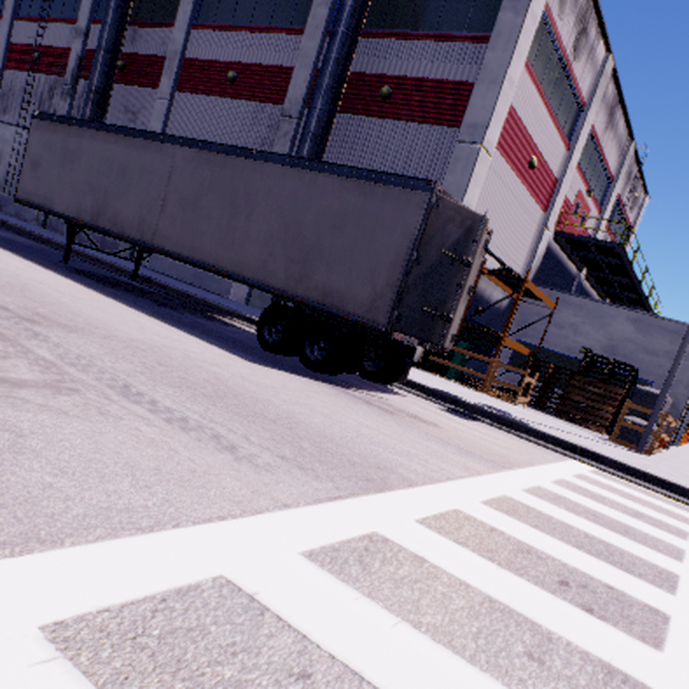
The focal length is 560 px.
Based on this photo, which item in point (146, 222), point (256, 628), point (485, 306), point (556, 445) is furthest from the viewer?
point (485, 306)

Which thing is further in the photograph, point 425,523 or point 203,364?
point 203,364

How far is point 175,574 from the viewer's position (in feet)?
8.13

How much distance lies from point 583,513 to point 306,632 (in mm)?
5055

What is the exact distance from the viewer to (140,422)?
15.0 feet

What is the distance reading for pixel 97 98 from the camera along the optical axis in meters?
28.5

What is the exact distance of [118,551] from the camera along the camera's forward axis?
2540 mm

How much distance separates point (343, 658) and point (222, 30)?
2894 cm

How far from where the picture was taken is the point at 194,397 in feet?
19.6

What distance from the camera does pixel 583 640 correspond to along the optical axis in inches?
116

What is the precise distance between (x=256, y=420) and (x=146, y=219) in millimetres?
11107

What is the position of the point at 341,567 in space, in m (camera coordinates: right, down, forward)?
(-0.01, 1.26, 3.02)

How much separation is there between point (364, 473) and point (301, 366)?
6.65 metres

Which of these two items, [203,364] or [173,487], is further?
[203,364]

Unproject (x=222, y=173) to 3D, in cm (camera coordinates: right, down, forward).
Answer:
(-271, -378, 1383)

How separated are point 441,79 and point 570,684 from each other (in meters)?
20.6

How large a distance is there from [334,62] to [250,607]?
68.3 ft

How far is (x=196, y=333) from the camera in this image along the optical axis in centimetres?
1145

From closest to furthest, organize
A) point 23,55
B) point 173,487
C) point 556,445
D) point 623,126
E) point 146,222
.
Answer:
1. point 173,487
2. point 556,445
3. point 146,222
4. point 623,126
5. point 23,55

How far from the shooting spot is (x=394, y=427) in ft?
26.2

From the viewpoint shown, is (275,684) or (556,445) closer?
(275,684)

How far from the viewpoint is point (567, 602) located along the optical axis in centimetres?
344

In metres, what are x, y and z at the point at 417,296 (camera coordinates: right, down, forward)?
(1.40, -0.84, 10.60)
